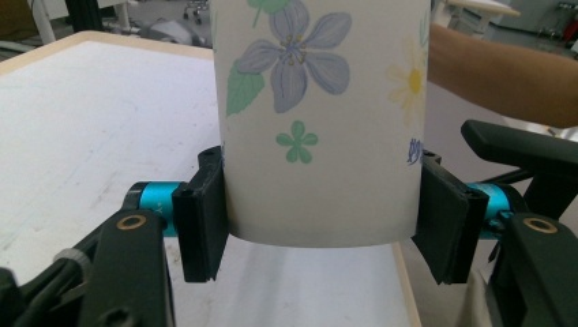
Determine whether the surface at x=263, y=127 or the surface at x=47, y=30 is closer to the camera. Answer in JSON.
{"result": "surface at x=263, y=127"}
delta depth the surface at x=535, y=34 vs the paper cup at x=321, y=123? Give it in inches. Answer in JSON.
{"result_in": 166.7}
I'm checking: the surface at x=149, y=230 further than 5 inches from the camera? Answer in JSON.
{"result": false}
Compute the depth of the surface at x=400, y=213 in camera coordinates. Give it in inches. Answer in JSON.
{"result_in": 2.8}
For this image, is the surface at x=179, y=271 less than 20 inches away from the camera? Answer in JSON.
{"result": true}
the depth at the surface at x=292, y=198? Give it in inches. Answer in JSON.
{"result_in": 2.7}
